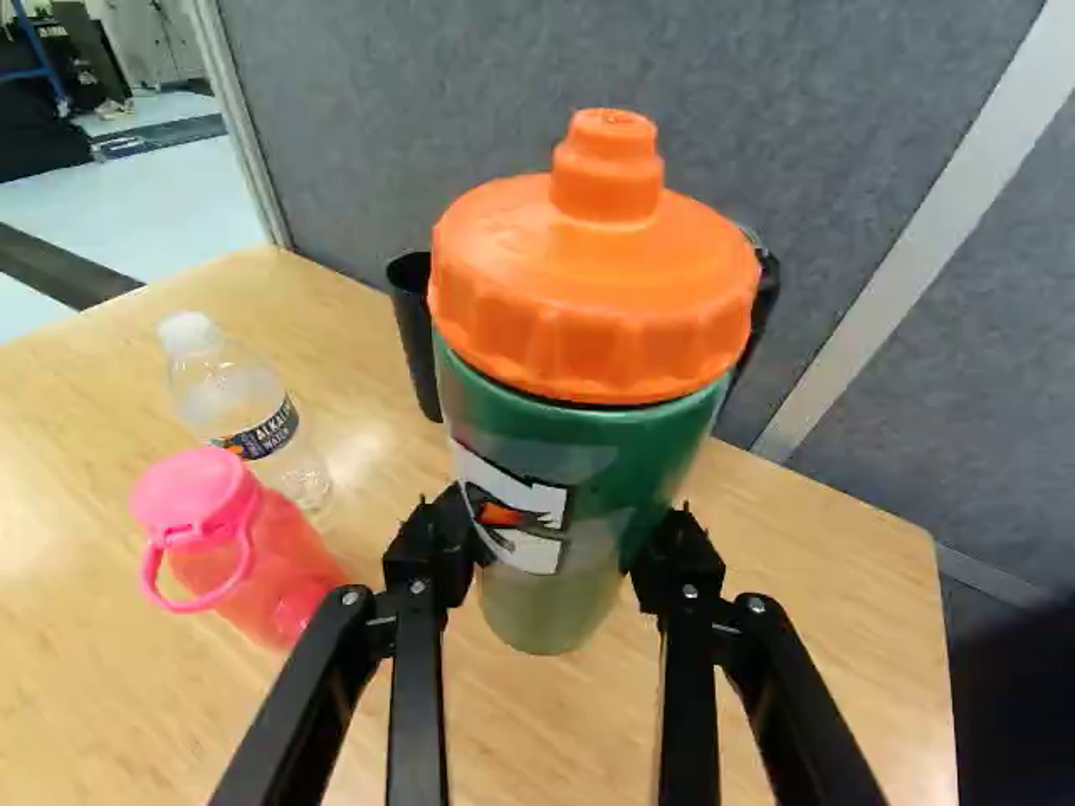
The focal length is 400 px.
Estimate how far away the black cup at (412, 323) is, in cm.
41.6
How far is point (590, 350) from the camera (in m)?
0.062
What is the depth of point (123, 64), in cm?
429.0
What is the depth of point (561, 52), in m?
0.356
